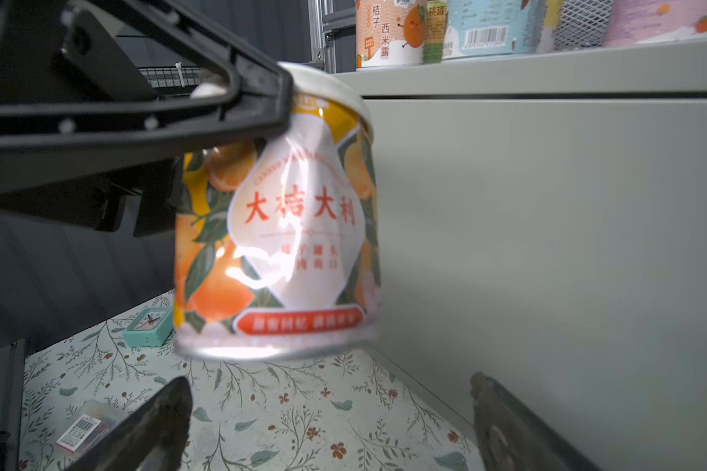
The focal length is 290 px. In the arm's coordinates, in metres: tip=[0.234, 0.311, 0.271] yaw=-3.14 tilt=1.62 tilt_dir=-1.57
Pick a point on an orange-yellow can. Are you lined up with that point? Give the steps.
Orange-yellow can: pixel (279, 265)
Going straight down, the gripper lands at: (330, 393)
Error right in the picture ≈ -0.010 m
Error up in the picture ≈ -0.005 m (as if seen from straight overhead; perspective puts the point's pixel above the landing spot)
Picture right, in the arm's axes = (cos(yaw), sin(yaw)) = (cos(-3.14), sin(-3.14)) = (-1.000, -0.002)
Picture up, in the arm's axes = (-sin(yaw), cos(yaw)) = (0.002, -1.000)
Move = error right × picture right + error up × picture up = -0.010 × (-1.000, -0.002) + (-0.005) × (0.002, -1.000) = (0.010, 0.005) m
New position = tip + move = (0.234, 0.311) + (0.010, 0.005) = (0.244, 0.316) m
Length of the move = √(0.010² + 0.005²) = 0.011 m
Lined up (within 0.02 m)? 0.011 < 0.02, so yes
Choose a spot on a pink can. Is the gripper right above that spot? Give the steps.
Pink can: pixel (660, 11)
Going straight down, the gripper lands at: (330, 393)
Error right in the picture ≈ 0.236 m
Error up in the picture ≈ 0.173 m
Picture right, in the arm's axes = (cos(yaw), sin(yaw)) = (cos(-3.14), sin(-3.14)) = (-1.000, -0.002)
Picture up, in the arm's axes = (-sin(yaw), cos(yaw)) = (0.002, -1.000)
Move = error right × picture right + error up × picture up = 0.236 × (-1.000, -0.002) + 0.173 × (0.002, -1.000) = (-0.236, -0.173) m
New position = tip + move = (0.234, 0.311) + (-0.236, -0.173) = (-0.002, 0.138) m
Length of the move = √((-0.236)² + (-0.173)²) = 0.293 m
Lined up (within 0.02 m)? 0.293 ≥ 0.02, so no
